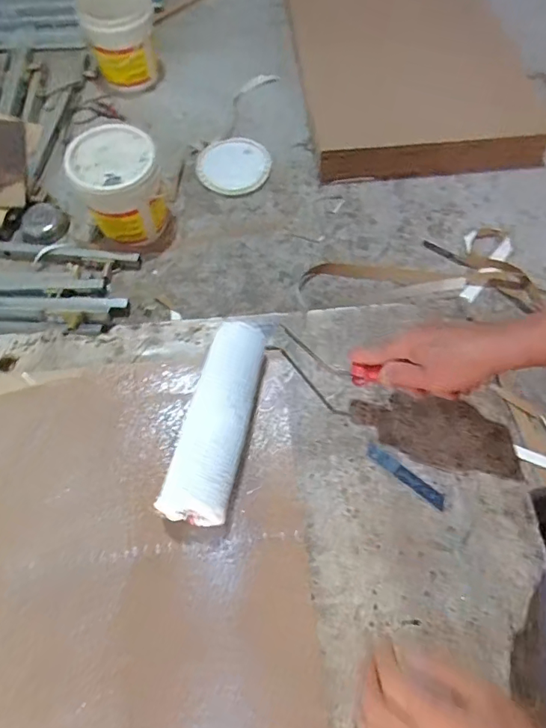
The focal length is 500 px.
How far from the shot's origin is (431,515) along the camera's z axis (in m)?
0.533

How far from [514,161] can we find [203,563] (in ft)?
6.406

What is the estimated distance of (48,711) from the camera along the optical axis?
451 mm

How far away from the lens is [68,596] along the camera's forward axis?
0.493 m

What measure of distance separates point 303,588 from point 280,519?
0.071 m

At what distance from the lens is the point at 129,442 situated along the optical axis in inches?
21.74

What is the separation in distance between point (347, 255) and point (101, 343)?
126.1cm

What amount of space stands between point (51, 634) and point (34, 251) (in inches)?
60.38

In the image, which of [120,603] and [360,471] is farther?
[360,471]

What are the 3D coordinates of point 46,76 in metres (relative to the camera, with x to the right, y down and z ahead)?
(-0.950, -1.207, 2.078)

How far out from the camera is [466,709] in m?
0.375

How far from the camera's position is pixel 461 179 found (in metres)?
1.891

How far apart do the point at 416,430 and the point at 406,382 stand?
0.348 ft

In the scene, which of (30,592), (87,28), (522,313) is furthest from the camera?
(87,28)

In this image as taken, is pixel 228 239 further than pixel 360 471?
Yes

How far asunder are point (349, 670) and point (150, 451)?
11.67 inches

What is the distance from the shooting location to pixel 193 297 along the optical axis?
1.686 metres

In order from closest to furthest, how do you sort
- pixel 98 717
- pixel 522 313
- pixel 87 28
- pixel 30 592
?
pixel 98 717 < pixel 30 592 < pixel 522 313 < pixel 87 28

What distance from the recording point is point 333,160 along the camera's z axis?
177.6cm

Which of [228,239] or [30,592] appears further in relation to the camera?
[228,239]

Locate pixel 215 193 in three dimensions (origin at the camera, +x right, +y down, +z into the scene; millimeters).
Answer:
(-215, -639, 1859)

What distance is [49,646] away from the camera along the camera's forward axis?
0.474m

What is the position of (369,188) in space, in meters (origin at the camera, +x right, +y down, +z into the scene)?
(0.359, -0.655, 1.848)
